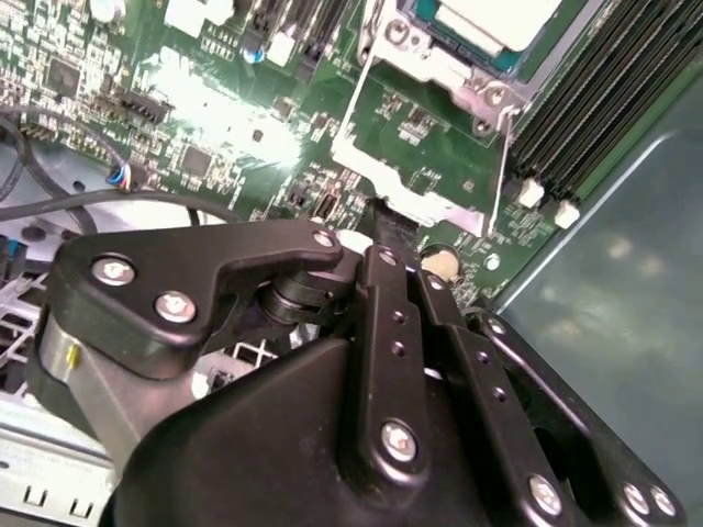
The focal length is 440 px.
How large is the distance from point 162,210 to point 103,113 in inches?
2.07

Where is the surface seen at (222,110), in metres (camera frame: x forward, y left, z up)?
(0.180, 0.053, 0.063)

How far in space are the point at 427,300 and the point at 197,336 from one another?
0.212 ft

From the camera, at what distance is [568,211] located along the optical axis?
0.606 ft

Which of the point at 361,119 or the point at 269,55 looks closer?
the point at 269,55

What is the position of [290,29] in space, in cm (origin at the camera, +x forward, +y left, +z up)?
(15.9, 2.2, 8.5)

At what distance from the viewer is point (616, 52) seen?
166 millimetres

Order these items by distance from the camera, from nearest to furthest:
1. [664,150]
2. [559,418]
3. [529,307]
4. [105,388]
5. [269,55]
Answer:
[105,388], [559,418], [269,55], [664,150], [529,307]

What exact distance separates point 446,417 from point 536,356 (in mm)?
45

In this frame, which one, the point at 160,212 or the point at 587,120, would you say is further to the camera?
the point at 160,212

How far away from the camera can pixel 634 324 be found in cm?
15.8

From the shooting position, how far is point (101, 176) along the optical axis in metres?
0.21

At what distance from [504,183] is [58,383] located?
6.46 inches

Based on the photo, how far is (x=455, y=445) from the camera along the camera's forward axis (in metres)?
0.08

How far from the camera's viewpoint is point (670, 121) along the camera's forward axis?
0.18 meters

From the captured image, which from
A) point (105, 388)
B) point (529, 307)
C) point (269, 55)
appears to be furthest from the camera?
point (529, 307)

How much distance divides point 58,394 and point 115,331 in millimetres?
23

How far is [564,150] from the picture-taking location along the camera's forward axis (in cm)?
18.6

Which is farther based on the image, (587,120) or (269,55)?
(587,120)

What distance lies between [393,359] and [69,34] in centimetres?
17.7

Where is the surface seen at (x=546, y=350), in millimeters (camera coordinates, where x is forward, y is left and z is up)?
(188, -85, -39)

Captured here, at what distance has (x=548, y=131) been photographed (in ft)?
0.60

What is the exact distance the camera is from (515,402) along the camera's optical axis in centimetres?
8.4
